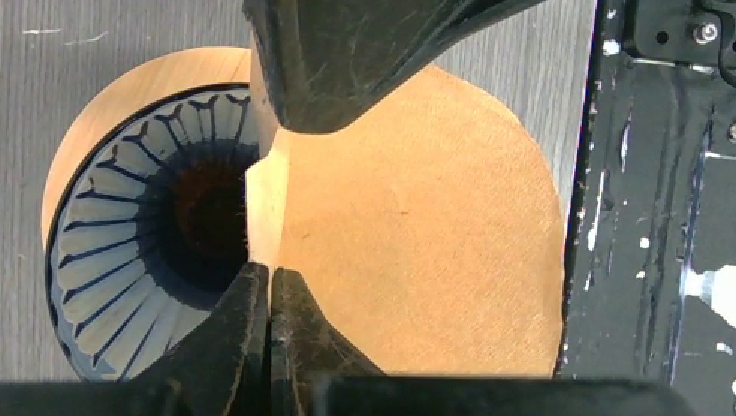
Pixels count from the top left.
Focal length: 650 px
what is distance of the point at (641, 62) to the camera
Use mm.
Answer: Around 345 mm.
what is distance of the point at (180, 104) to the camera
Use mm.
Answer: Around 153 mm.
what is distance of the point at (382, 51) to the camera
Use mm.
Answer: Around 89 mm.
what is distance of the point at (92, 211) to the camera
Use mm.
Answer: Around 157 mm.
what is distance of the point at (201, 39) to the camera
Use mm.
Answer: Around 296 mm.
